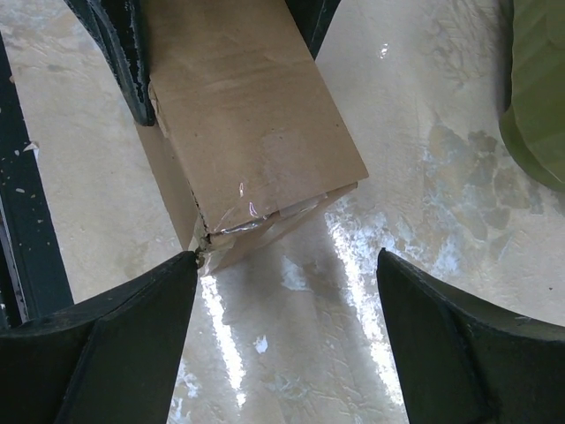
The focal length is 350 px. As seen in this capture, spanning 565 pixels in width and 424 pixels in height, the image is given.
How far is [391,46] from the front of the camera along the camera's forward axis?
9.53 inches

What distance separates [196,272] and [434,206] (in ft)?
0.54

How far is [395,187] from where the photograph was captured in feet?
0.76

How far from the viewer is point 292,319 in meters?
0.22

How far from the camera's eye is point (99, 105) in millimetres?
239

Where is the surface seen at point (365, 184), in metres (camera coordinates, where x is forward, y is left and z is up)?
(0.232, -0.050, 0.022)

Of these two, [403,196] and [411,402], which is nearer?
[411,402]

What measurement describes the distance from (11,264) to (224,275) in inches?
5.69

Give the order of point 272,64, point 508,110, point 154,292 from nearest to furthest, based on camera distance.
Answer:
point 154,292 < point 272,64 < point 508,110

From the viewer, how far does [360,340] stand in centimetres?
22.1

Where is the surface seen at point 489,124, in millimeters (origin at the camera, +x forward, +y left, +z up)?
(236, -137, 64)

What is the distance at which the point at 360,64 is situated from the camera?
0.24m

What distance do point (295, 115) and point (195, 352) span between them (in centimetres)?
16.8

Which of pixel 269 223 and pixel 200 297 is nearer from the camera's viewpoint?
pixel 269 223

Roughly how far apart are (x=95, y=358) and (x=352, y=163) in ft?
0.31

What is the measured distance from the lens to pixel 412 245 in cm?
22.7

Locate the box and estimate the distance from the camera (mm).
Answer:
(248,124), 117 mm

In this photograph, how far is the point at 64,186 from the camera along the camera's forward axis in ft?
0.77
